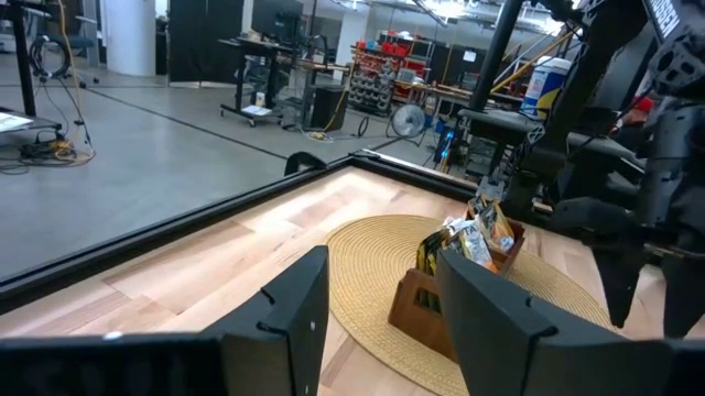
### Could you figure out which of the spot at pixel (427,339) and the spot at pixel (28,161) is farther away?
the spot at pixel (28,161)

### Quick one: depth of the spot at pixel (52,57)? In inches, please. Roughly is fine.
132 inches

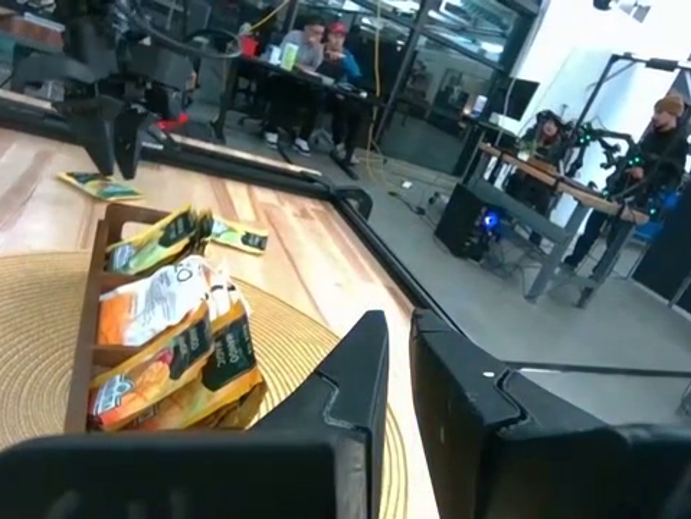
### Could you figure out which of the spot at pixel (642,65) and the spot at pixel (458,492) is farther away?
the spot at pixel (642,65)

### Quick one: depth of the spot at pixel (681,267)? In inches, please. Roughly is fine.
163 inches

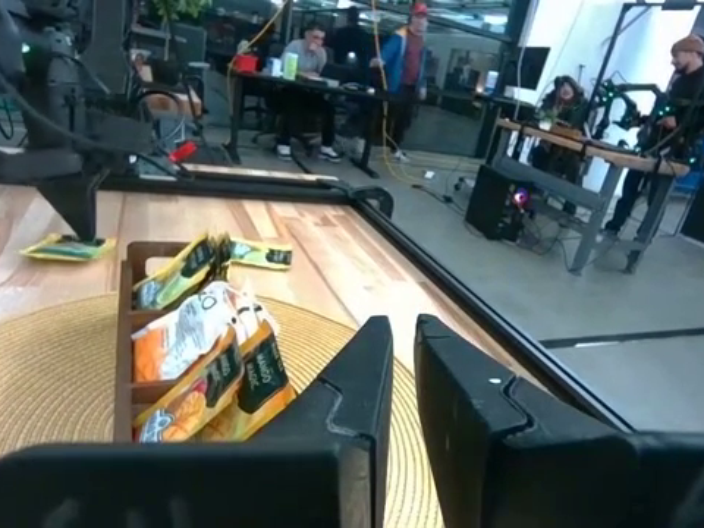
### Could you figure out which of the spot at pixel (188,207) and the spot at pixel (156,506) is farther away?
the spot at pixel (188,207)

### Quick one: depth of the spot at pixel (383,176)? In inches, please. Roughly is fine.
178 inches

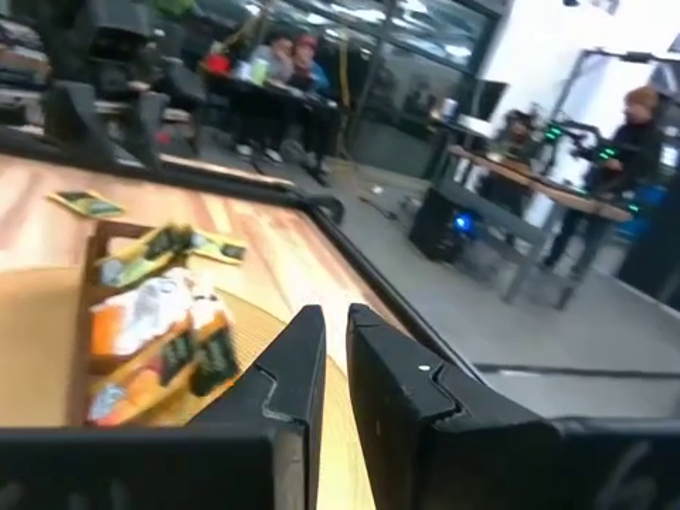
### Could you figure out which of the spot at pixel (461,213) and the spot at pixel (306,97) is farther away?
the spot at pixel (306,97)

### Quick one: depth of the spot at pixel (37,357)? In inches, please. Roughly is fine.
12 inches

